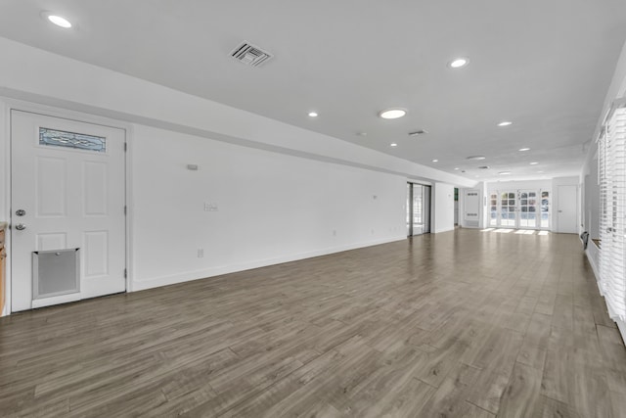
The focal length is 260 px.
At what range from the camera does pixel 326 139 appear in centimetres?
557

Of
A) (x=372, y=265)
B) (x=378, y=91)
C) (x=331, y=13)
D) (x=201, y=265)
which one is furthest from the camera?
(x=372, y=265)

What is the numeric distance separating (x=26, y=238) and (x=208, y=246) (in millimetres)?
2070

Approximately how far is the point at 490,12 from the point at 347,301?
10.1 ft

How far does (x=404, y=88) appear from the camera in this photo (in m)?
3.30

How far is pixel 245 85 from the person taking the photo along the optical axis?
3277 millimetres

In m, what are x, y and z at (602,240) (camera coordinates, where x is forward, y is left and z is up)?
(2.76, -3.06, -0.33)

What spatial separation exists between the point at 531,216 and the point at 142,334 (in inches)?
634

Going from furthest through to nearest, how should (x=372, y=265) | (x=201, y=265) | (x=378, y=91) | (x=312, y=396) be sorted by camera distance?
(x=372, y=265) > (x=201, y=265) > (x=378, y=91) > (x=312, y=396)

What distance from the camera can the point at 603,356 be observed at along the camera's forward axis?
6.86ft

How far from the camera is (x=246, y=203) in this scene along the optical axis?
15.9ft

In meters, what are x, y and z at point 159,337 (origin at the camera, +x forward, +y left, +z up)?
(2.40, 1.41, -1.18)

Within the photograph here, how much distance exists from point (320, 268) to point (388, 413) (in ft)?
11.4

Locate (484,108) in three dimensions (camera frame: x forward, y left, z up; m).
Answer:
(3.91, -2.58, 1.51)

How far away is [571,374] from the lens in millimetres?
1858

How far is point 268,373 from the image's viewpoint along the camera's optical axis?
6.15 ft

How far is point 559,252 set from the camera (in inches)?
272

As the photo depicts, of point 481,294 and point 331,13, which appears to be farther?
point 481,294

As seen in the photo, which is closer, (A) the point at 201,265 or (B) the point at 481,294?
(B) the point at 481,294

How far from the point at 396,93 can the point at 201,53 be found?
2.37 metres

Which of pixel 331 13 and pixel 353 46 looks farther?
pixel 353 46

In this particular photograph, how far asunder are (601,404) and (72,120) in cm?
542

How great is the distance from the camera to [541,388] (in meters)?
1.72
